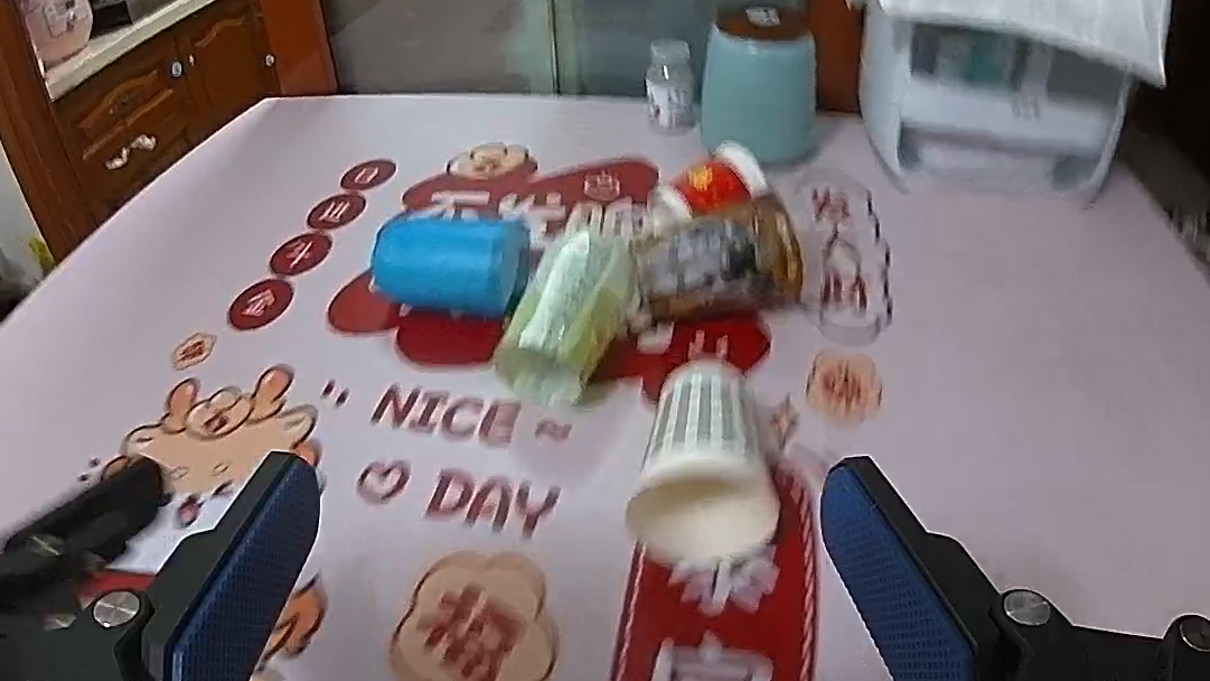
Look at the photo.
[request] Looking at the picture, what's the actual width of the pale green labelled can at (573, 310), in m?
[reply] About 0.061 m.
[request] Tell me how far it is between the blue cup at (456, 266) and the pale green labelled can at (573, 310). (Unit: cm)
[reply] Looks like 9.9 cm.
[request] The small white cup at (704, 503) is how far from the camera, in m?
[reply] Looks like 0.325 m.
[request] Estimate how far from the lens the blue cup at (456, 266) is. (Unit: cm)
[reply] 45.7 cm.
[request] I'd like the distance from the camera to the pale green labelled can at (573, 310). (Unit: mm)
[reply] About 403 mm from the camera.
